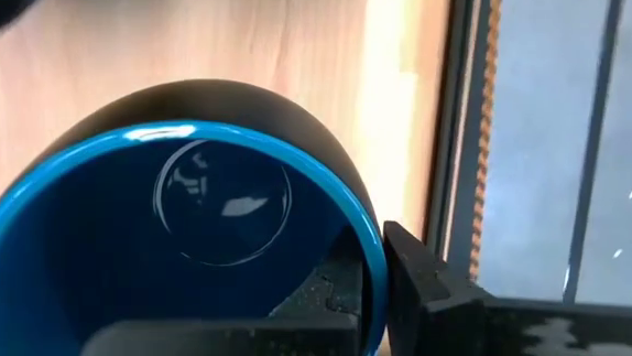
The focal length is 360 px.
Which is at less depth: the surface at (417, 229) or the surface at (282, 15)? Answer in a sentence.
The nearer one is the surface at (282, 15).
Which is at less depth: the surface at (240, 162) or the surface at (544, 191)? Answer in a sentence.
The nearer one is the surface at (240, 162).
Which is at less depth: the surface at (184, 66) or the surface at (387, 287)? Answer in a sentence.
The nearer one is the surface at (387, 287).
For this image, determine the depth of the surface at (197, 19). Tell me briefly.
33.4 cm from the camera.
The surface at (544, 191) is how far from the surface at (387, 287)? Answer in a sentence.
I'd say 165.2 cm.
